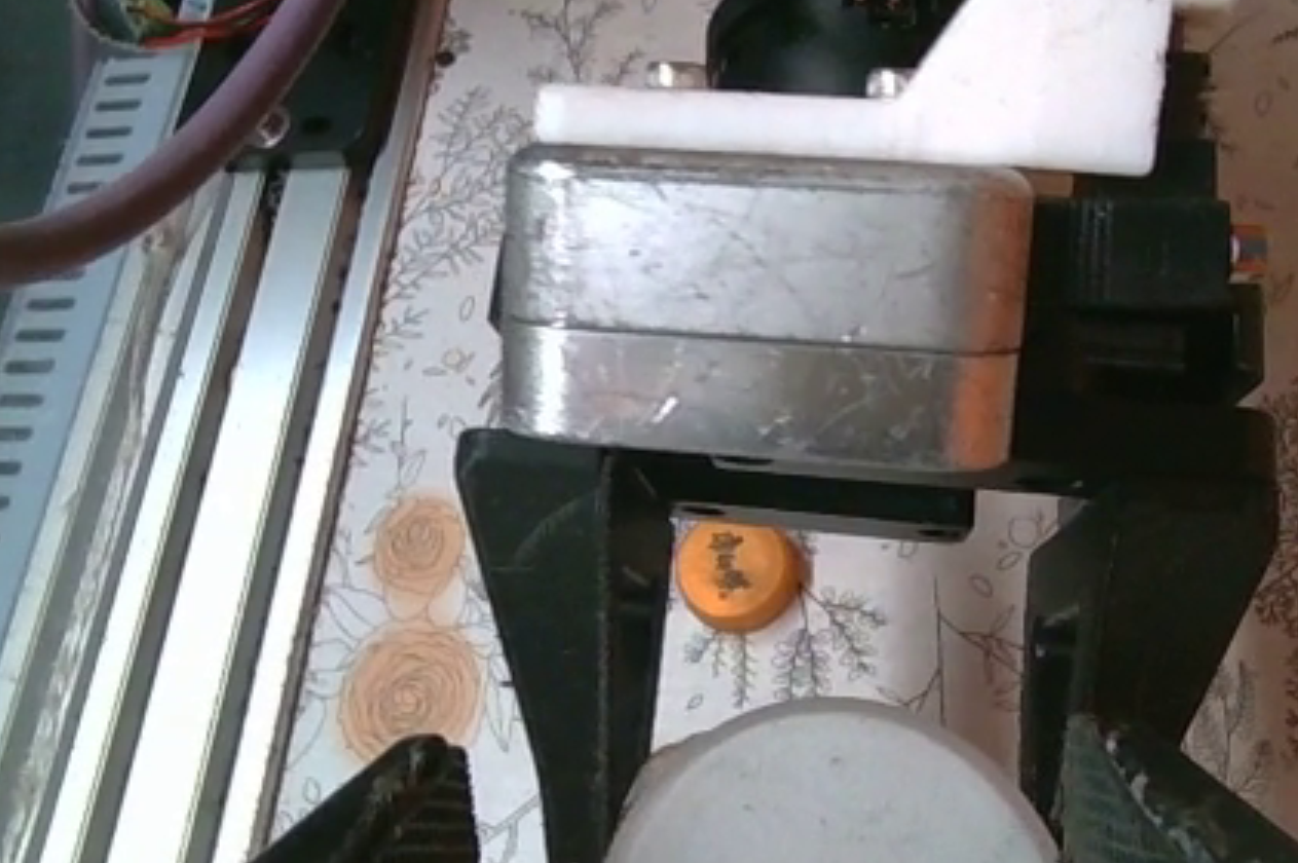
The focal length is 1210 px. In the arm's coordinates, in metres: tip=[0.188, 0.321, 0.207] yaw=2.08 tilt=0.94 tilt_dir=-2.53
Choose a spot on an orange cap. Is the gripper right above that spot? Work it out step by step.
Orange cap: at (738, 571)
Spot straight below the gripper: (766, 782)
Gap right in the image ~ -0.033 m
Gap up in the image ~ 0.078 m
Image right, in the arm's axes = (cos(yaw), sin(yaw)) = (cos(2.08), sin(2.08)) = (-0.487, 0.873)
Image up, in the arm's axes = (-sin(yaw), cos(yaw)) = (-0.873, -0.487)
Move = gap right * image right + gap up * image up = -0.033 * (-0.487, 0.873) + 0.078 * (-0.873, -0.487) = (-0.052, -0.067) m
Target = tip + move = (0.188, 0.321) + (-0.052, -0.067) = (0.136, 0.254) m
Length of the move = sqrt((-0.052)**2 + (-0.067)**2) = 0.085 m
Lined up (within 0.02 m)? 0.085 >= 0.02, so no
